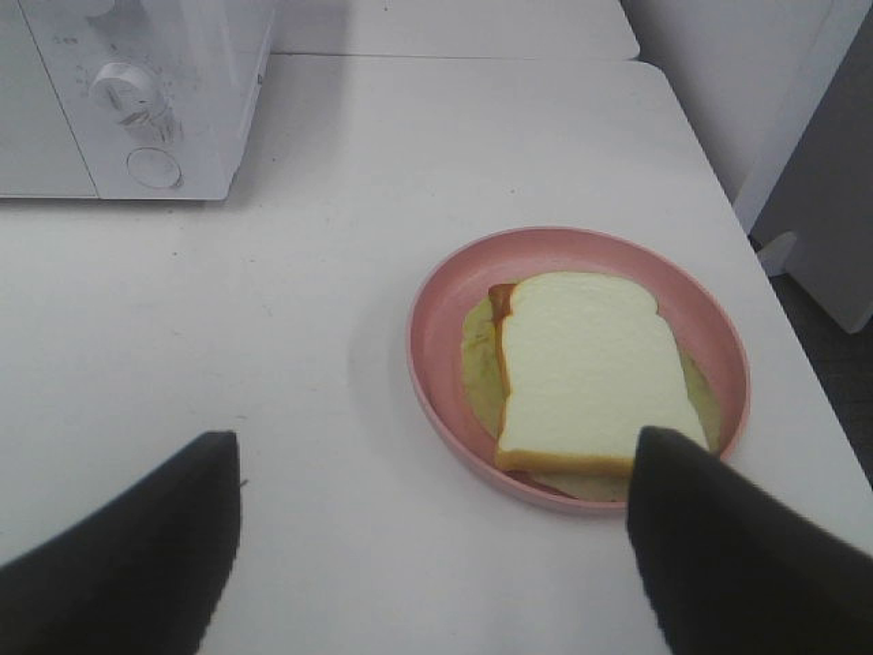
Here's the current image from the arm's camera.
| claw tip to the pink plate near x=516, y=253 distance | 37.5 centimetres. |
